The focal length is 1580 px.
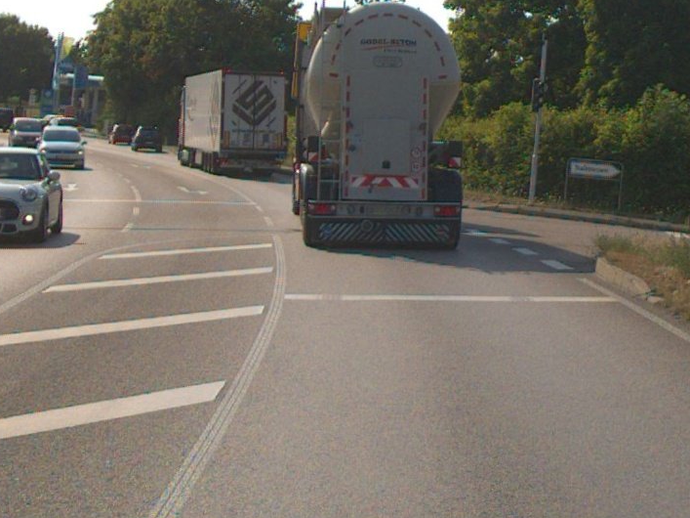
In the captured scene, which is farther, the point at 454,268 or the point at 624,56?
the point at 624,56

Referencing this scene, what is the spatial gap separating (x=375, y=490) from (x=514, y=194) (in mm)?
38610

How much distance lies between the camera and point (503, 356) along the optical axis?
12094 millimetres

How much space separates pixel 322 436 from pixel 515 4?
1854 inches

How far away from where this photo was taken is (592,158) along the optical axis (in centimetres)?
4327

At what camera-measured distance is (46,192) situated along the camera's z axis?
25845 mm

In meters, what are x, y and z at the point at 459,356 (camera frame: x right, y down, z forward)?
(0.87, 0.70, 11.94)

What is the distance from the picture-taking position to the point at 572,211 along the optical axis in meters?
40.9

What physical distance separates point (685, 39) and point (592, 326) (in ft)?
110

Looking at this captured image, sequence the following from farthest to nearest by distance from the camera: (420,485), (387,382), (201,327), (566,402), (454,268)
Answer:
(454,268) → (201,327) → (387,382) → (566,402) → (420,485)

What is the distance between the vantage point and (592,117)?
44.9 m

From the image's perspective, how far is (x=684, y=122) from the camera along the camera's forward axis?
1684 inches

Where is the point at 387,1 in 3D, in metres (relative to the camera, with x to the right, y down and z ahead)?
(0.69, -3.93, 25.12)

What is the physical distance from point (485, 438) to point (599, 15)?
4045cm

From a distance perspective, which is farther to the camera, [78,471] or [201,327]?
[201,327]

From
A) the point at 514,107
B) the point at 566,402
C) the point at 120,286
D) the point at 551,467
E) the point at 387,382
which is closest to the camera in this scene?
the point at 551,467

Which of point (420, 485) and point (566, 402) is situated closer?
point (420, 485)

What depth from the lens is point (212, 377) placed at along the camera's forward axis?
35.8 ft

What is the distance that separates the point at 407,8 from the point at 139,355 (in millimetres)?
13900

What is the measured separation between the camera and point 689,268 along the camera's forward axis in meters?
18.3

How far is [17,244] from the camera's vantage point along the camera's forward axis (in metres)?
24.9

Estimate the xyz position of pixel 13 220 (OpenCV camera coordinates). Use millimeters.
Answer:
(-5229, -596, 25455)

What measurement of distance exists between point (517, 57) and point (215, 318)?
127ft
